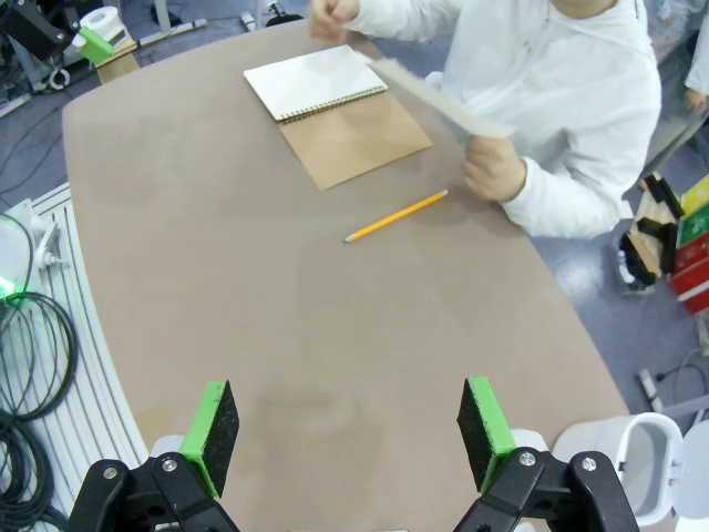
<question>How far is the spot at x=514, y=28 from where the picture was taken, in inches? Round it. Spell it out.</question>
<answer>Nineteen inches.</answer>
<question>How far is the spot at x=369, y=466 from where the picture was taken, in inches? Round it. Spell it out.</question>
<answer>Seventeen inches.</answer>
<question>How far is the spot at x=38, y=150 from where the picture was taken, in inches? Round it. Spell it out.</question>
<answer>Fifty-eight inches.</answer>
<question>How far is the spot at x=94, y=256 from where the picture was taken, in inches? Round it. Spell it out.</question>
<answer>Eighteen inches.</answer>
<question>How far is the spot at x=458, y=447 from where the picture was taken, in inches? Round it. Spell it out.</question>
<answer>Eighteen inches.</answer>
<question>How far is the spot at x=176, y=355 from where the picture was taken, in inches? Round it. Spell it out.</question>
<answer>Seventeen inches.</answer>
